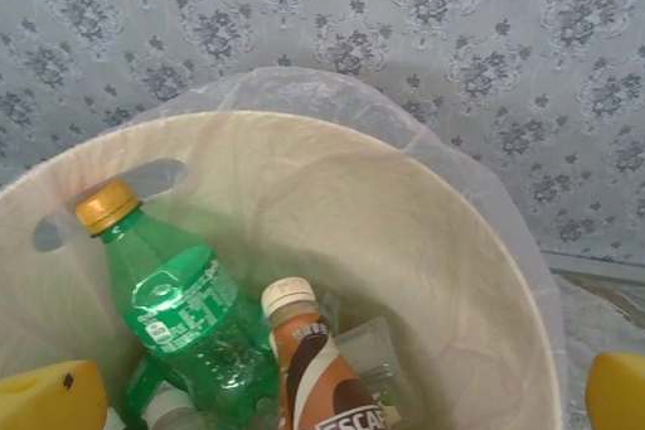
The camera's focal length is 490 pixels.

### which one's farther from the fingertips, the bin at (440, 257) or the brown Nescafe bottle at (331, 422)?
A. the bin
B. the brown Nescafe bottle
A

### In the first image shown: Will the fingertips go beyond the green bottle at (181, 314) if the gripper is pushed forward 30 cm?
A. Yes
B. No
A

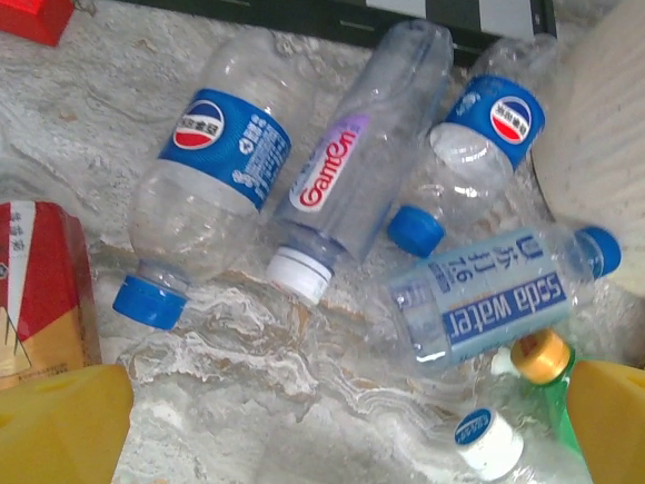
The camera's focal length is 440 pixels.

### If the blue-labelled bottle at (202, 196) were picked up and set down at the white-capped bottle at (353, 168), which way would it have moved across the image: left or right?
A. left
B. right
B

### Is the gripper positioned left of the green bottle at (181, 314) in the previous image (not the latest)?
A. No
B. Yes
A

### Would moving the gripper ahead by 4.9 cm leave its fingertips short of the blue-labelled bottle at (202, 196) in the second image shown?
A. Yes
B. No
A

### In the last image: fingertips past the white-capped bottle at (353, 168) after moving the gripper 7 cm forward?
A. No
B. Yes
A

